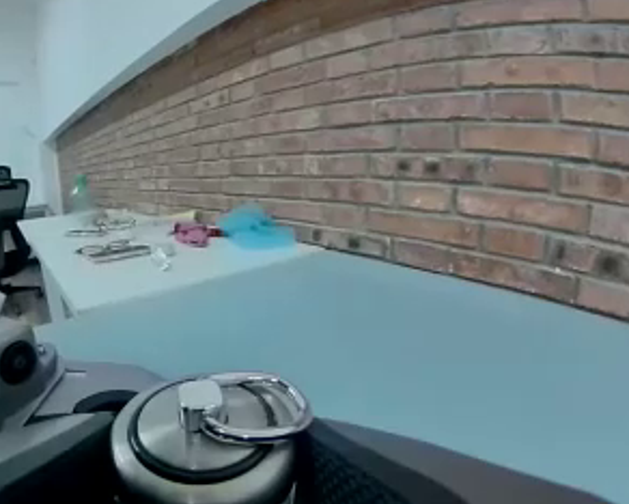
How far is point 166,350 from where the picture was taken in centimetres? Answer in JSON.
Answer:
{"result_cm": 33.0}
How far is point 334,255 from where the picture was taken in centimetres? Answer in JSON.
Answer:
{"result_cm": 76.0}
How far is point 179,339 from where the picture was taken in centimetres? Answer in JSON.
Answer:
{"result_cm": 35.5}
How far is point 106,261 from where the picture was taken in centimetres? Answer in JSON.
Answer:
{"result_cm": 59.3}
How far is the lid located at 207,483 from where the picture was taken in centimetres? Answer in JSON.
Answer:
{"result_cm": 6.5}
How far is point 261,490 from where the picture was taken in centimetres? Answer in JSON.
Answer:
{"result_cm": 7.0}
